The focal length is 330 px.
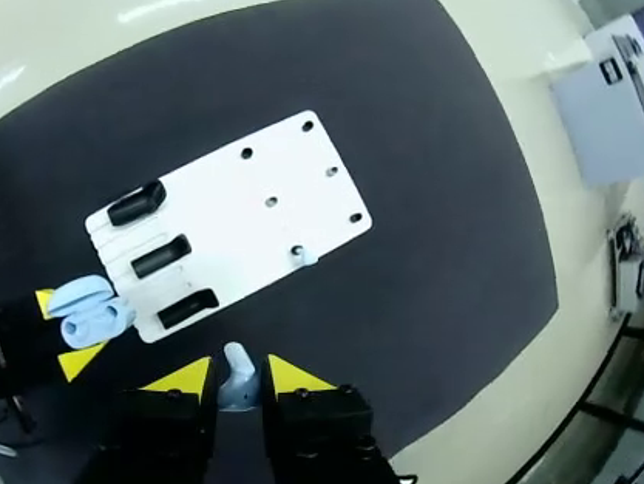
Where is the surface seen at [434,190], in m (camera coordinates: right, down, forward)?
(0.157, -0.068, 0.429)

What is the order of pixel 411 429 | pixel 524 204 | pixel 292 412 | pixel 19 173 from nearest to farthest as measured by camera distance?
pixel 292 412
pixel 19 173
pixel 411 429
pixel 524 204

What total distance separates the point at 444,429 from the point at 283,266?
1.07 meters

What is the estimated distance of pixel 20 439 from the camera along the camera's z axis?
234 mm

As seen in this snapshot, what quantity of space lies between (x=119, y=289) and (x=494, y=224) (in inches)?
20.60

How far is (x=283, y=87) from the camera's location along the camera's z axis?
369 mm

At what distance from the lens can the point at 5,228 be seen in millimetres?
253

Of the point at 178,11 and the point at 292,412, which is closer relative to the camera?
the point at 292,412

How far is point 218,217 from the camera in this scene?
33.5cm

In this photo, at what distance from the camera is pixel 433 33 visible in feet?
1.51

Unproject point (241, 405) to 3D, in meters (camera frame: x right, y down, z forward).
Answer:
(-0.027, 0.061, 0.108)

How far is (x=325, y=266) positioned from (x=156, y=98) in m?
0.28

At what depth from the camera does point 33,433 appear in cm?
24.4

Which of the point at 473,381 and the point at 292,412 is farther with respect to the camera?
the point at 473,381

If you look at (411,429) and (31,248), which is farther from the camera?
(411,429)

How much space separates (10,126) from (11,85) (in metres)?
0.07

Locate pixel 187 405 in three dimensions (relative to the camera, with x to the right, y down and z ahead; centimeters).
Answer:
(-3.4, 4.5, 7.5)

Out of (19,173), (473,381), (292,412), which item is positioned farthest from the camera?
(473,381)

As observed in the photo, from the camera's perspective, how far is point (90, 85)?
293mm

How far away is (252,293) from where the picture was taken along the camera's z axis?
0.35 metres

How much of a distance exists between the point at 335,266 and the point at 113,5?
0.48 m

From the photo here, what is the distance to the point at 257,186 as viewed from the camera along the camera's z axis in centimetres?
35.0

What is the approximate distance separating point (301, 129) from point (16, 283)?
1.300ft
